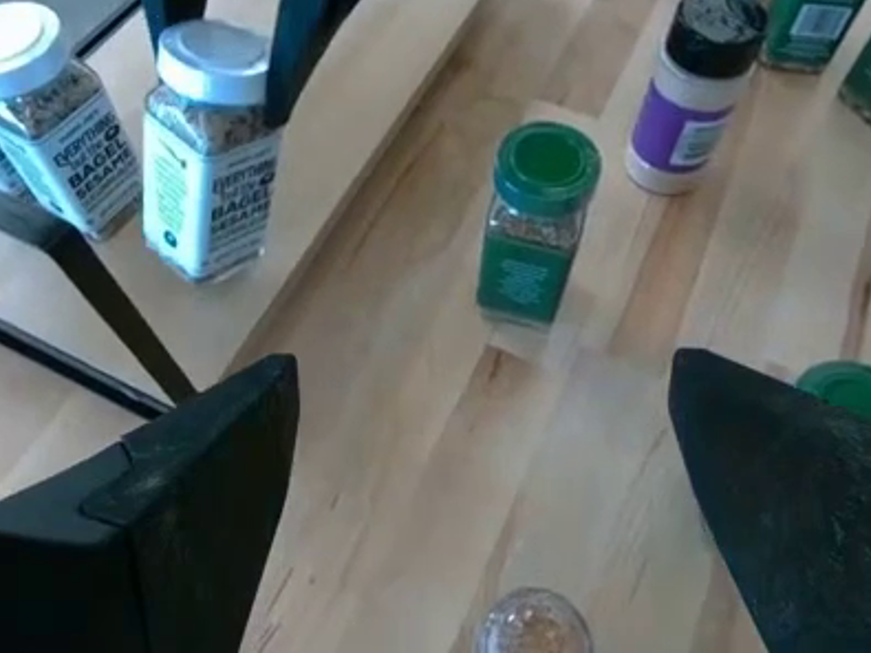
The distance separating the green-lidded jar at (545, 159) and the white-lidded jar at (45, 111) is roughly 20.9 centimetres.
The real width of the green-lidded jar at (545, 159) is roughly 4.1 centimetres.
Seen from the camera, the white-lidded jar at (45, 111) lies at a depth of 29.3 centimetres.
